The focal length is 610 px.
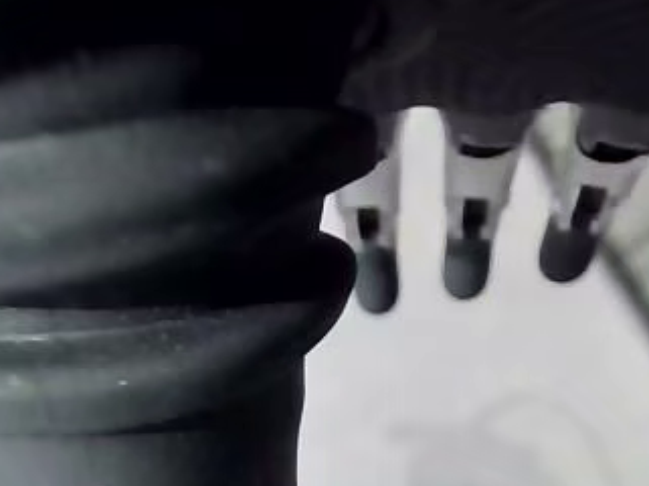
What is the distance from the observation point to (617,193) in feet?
0.455

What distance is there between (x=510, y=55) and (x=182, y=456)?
0.220 ft

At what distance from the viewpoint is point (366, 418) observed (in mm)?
309

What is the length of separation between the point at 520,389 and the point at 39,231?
38.8cm

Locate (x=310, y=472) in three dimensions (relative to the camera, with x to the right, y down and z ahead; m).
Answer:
(-0.007, 0.105, 0.272)

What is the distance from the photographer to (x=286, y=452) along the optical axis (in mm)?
68

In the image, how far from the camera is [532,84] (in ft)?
0.310

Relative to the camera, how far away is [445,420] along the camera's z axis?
0.337 meters

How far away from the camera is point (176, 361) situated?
0.052m

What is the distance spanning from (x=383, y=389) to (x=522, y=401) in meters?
0.117

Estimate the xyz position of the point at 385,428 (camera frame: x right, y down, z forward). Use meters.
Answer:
(0.032, 0.097, 0.311)

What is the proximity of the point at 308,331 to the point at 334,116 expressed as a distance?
0.020 meters

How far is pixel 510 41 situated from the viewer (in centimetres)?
8.4

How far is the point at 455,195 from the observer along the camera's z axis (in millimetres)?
154

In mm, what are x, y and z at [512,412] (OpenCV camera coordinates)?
(122, 108, 372)

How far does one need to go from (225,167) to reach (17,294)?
0.061 feet

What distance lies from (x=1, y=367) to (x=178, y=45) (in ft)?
0.092

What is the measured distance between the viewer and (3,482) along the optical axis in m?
0.057
